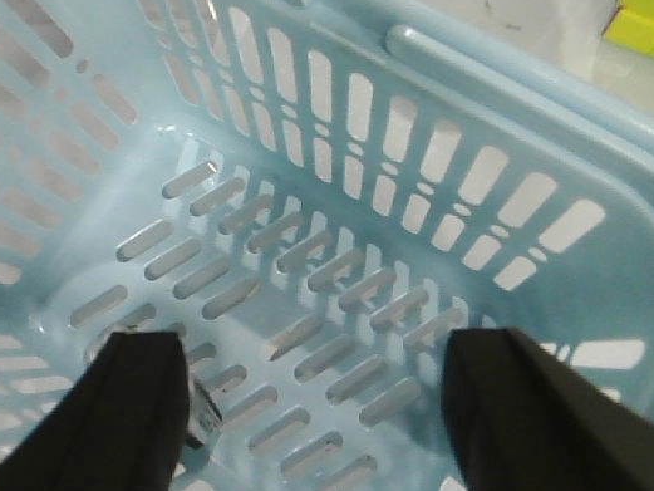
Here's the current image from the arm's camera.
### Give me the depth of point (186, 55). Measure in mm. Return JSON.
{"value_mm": 308}

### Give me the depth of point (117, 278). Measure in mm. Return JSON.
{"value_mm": 370}

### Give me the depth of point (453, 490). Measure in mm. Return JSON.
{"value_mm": 311}

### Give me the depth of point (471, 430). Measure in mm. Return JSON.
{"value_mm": 100}

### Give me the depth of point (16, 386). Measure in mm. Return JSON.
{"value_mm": 294}

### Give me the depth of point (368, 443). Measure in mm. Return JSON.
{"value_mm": 347}

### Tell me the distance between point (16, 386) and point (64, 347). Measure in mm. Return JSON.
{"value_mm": 68}

